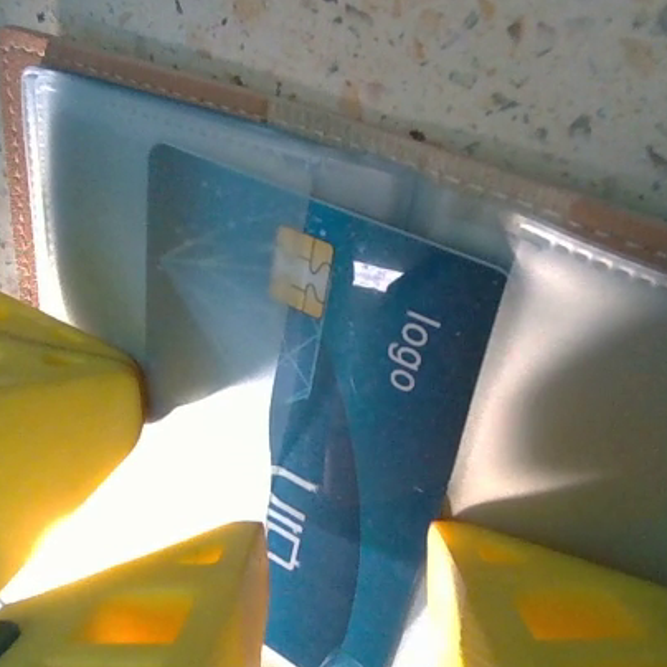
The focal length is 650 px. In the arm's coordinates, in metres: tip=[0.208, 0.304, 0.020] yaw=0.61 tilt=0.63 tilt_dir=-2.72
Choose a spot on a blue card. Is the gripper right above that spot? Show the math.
Blue card: at (368, 390)
Going straight down, the gripper lands at: (360, 540)
Offset right in the picture ~ 0.002 m
Offset up in the picture ~ 0.025 m
Picture right, in the arm's axes = (cos(yaw), sin(yaw)) = (cos(0.61), sin(0.61)) = (0.820, 0.573)
Picture up, in the arm's axes = (-sin(yaw), cos(yaw)) = (-0.573, 0.820)
Move = offset right * picture right + offset up * picture up = 0.002 * (0.820, 0.573) + 0.025 * (-0.573, 0.820) = (-0.013, 0.022) m
Goal = tip + move = (0.208, 0.304) + (-0.013, 0.022) = (0.195, 0.326) m
Distance to move = sqrt((-0.013)**2 + 0.022**2) = 0.026 m
Lined up (within 0.02 m)? 0.026 >= 0.02, so no
